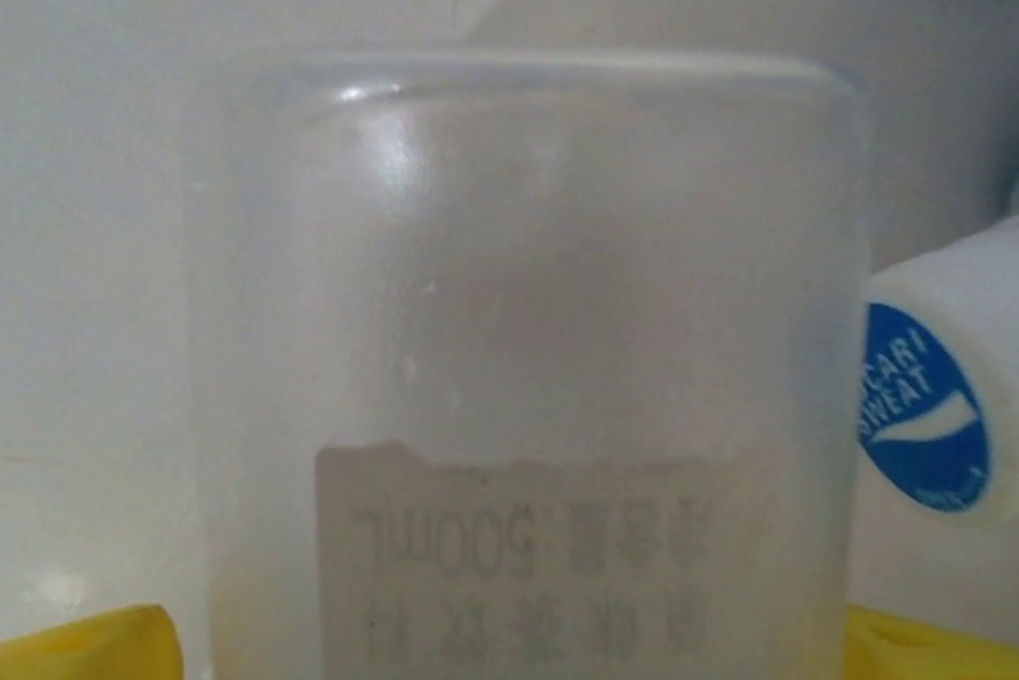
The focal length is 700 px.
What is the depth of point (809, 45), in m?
0.101
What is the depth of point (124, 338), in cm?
10.0
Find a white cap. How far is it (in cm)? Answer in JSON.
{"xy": [950, 384], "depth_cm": 6.8}
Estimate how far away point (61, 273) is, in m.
0.098
